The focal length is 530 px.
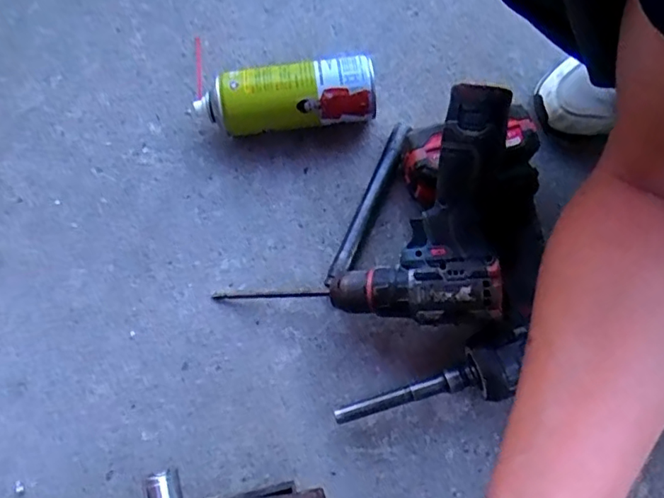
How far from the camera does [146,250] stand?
536mm

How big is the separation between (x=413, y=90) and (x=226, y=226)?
240 mm

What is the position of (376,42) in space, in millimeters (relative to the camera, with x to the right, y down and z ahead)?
(47, -219, 568)

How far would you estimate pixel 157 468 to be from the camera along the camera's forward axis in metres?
0.486

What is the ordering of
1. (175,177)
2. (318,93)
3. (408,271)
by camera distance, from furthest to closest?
(175,177) > (318,93) > (408,271)

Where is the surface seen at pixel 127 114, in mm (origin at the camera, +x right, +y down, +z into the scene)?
(-216, -142, 564)

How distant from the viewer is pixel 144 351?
515 millimetres

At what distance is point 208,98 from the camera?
51.3 cm

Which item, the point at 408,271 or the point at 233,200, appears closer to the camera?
the point at 408,271

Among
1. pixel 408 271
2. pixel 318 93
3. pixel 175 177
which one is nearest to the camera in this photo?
pixel 408 271

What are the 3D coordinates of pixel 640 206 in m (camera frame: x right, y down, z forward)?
(0.161, -0.022, 0.278)

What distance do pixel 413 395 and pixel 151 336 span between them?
25.5cm

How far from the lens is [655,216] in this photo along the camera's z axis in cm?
27.7

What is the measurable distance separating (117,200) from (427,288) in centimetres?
32.7

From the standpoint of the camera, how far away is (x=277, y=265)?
532 mm

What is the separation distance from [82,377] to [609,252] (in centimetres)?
46.4

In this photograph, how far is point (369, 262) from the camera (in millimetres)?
528

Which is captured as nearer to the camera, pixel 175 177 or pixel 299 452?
pixel 299 452

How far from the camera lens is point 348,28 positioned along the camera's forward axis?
56.8 cm

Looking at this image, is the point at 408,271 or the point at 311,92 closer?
the point at 408,271

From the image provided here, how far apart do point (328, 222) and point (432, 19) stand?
0.247 metres

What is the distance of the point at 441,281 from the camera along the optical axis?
0.436 m

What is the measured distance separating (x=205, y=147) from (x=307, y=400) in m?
0.277
